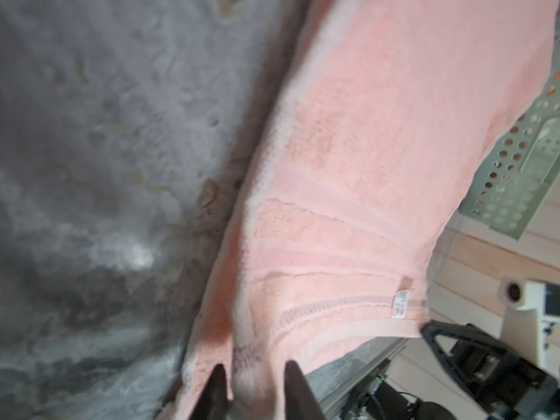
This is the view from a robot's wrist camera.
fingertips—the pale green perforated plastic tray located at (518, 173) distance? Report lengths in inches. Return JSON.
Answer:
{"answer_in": 17.6}
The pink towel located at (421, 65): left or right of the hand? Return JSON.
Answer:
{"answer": "right"}
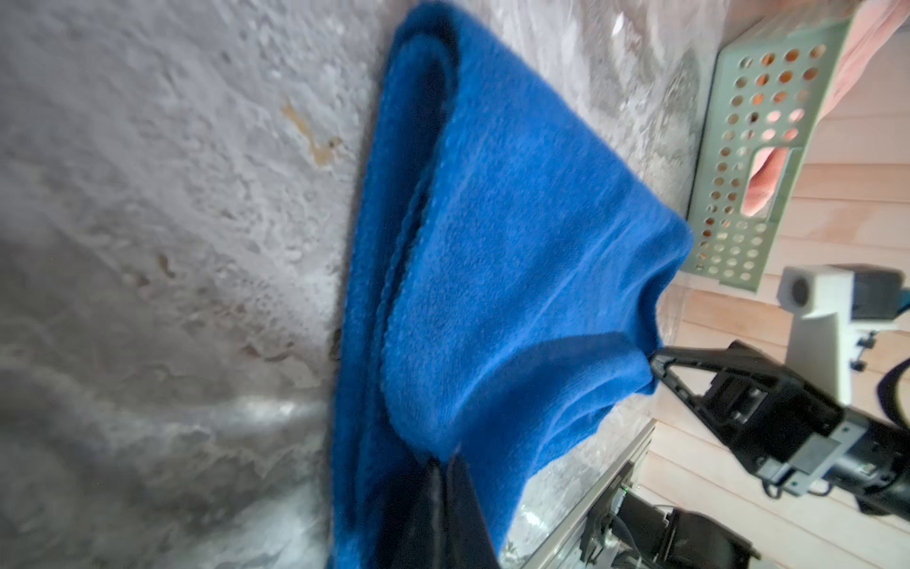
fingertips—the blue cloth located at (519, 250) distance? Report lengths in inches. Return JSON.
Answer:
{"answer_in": 2.9}
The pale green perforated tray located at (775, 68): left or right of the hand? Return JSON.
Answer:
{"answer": "right"}
